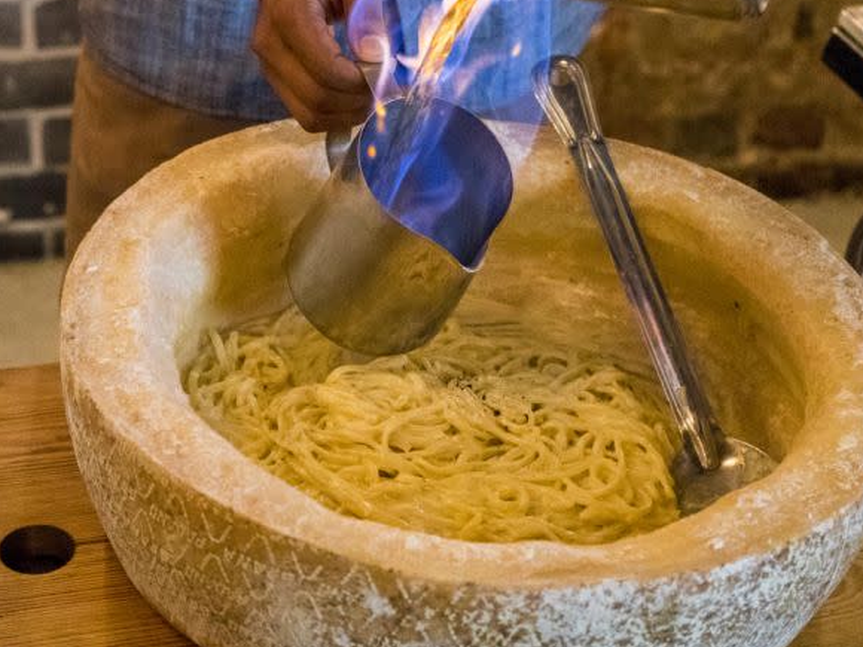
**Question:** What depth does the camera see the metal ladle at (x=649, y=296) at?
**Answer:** 137.2 cm

